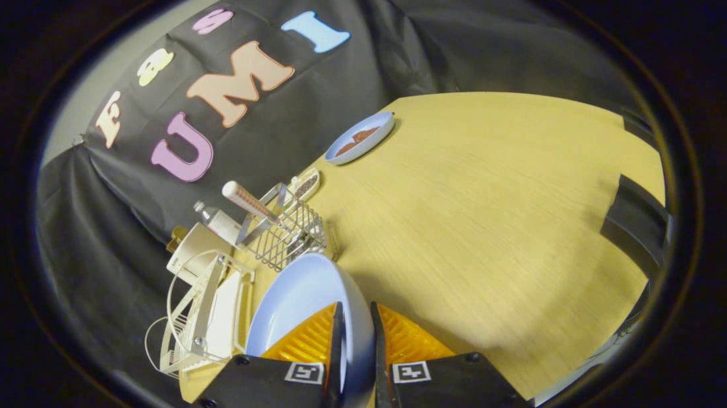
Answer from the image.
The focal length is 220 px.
* **measured distance point (x=264, y=107) to point (x=298, y=146) (centimeters):** 24.1
* **point (x=486, y=263)–point (x=391, y=249) distance (centimeters):** 9.6
* **point (x=264, y=107) distance from lens (centimeters):** 70.2
